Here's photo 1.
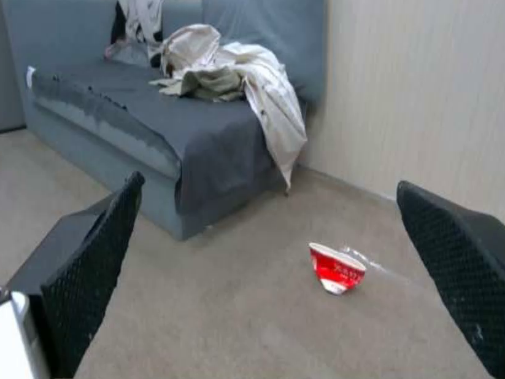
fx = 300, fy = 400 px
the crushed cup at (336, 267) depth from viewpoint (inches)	32.1
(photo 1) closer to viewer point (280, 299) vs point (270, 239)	point (280, 299)
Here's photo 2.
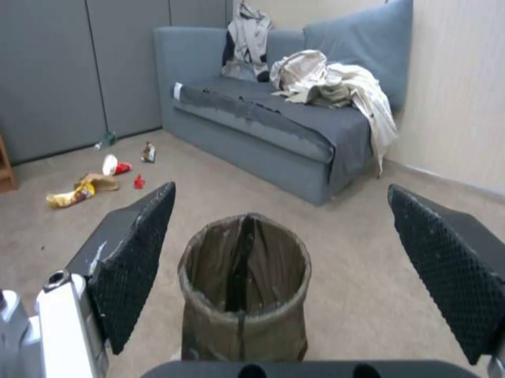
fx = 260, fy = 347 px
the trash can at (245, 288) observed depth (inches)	25.0
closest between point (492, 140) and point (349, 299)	point (349, 299)
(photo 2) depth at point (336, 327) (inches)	27.6
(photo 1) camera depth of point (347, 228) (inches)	42.6
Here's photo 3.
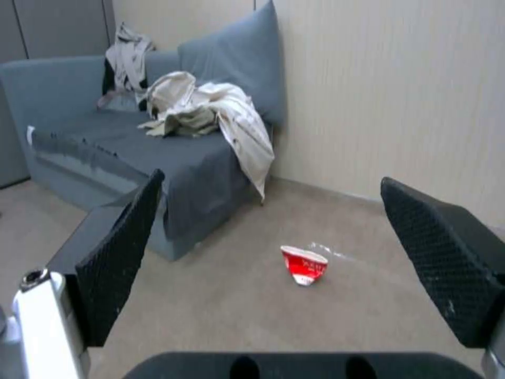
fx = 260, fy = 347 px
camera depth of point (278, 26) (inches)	50.1
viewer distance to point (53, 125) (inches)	55.6
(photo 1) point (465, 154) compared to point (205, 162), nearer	point (205, 162)
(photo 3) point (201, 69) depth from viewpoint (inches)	54.5
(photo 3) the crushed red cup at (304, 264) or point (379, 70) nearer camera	crushed red cup at (304, 264)
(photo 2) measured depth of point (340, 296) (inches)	30.9
